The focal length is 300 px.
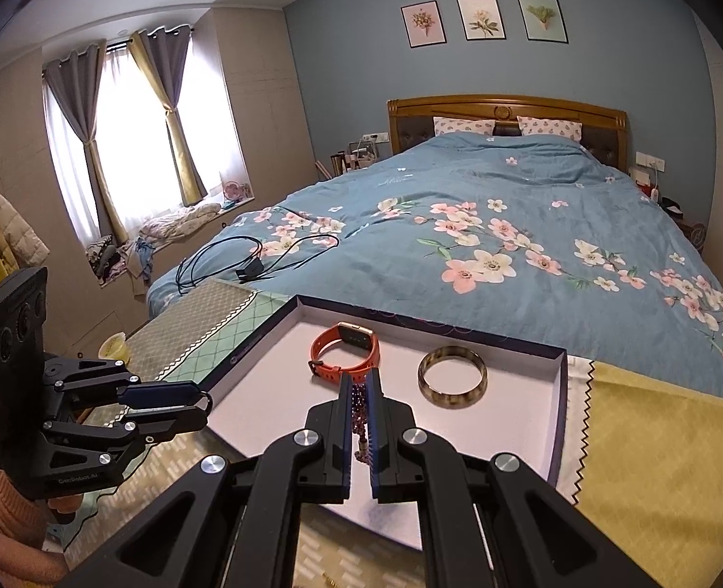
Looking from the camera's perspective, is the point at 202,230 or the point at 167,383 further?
the point at 202,230

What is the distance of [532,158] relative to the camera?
131.5 centimetres

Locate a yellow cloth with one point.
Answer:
[647, 457]

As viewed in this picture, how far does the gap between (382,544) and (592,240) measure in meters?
0.84

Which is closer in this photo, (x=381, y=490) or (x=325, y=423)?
(x=381, y=490)

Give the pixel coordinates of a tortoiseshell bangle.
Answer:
[452,376]

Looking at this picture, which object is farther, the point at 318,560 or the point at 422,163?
the point at 422,163

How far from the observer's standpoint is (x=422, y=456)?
7.1cm

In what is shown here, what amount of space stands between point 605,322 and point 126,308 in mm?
2384

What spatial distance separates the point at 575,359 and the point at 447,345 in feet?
0.43

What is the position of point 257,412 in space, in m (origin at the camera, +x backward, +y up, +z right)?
(-0.251, -0.110, -0.098)

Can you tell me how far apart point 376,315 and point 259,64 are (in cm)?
282.0

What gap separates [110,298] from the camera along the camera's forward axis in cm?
149.4

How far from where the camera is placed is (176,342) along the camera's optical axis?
0.36m

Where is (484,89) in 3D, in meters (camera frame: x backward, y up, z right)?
(-1.639, 1.479, 0.882)

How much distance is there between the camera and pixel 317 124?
258.1 centimetres

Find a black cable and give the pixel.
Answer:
[255,252]

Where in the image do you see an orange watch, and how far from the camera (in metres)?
(345,350), 0.304 metres

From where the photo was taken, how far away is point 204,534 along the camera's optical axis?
0.04 m

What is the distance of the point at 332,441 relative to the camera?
3.06 inches

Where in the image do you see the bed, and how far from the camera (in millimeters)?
[452,238], 584 millimeters

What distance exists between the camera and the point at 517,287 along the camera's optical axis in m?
0.46

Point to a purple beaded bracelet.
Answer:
(360, 408)
